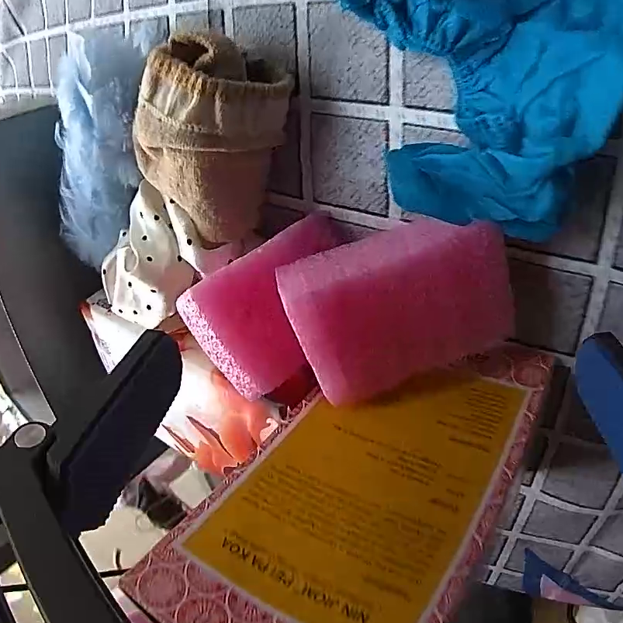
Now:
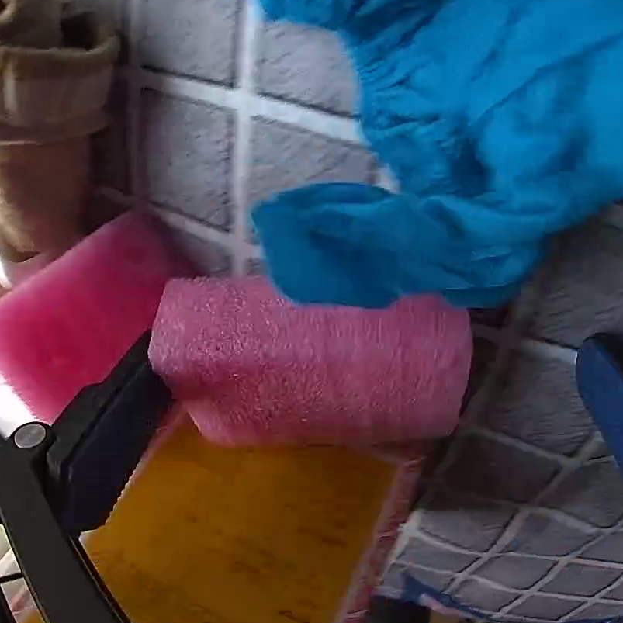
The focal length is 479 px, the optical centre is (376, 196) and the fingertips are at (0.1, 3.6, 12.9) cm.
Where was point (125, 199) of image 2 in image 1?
[295, 202]
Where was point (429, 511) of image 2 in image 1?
[548, 471]
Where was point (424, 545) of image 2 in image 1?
[547, 507]
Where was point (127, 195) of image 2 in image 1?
[298, 198]
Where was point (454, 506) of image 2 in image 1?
[571, 458]
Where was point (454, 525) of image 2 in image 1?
[571, 483]
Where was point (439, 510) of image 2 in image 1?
[558, 465]
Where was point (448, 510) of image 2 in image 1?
[566, 464]
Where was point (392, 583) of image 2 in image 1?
[516, 563]
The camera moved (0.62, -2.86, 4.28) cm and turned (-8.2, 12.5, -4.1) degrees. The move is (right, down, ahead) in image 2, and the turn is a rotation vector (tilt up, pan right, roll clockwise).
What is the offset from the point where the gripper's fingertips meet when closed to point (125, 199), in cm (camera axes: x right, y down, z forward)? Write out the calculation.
In image 1: (295, 202)
Lens distortion: noticeable, but triangulation still works here
With the camera's turn undone = (295, 202) rotated by (8.2, -12.5, 4.1) degrees = (182, 121)
Shift in y = 121 - 199 = -78 px
Pixels from centre = 121 - 196 = -75 px
Depth = (focal length * move down - pixels from centre * move ahead) / shift = (479 * (-2.86) - (-75) * 4.28) / (-78) = (-1369.94 - (-321)) / (-78) = -1048.94 / (-78) = 13.4 cm
Right of the camera: about -7.8 cm
Down from the camera: about 0.1 cm
From the fingertips = (right, down, depth) - fingertips = (-7.8, 0.1, 13.4) - (0.1, 3.6, 12.9) = (-7.9, -3.5, 0.5) cm
If I closed now, would that point be between the fingertips? no
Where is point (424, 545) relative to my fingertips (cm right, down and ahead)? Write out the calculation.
In image 1: (547, 507)
Lens distortion: noticeable, but triangulation still works here
With the camera's turn undone = (547, 507) rotated by (8.2, -12.5, 4.1) degrees = (410, 413)
Shift in y = 413 - 545 = -132 px
Pixels from centre = 413 - 196 = 217 px
Depth = (focal length * move down - pixels from centre * move ahead) / shift = (479 * (-2.86) - 217 * 4.28) / (-132) = (-1369.94 - 928.76) / (-132) = -2298.7 / (-132) = 17.4 cm
Right of the camera: about 2.2 cm
Down from the camera: about 15.7 cm
From the fingertips = (right, down, depth) - fingertips = (2.2, 15.7, 17.4) - (0.1, 3.6, 12.9) = (2.1, 12.1, 4.5) cm
If I closed now, would that point be between the fingertips? no
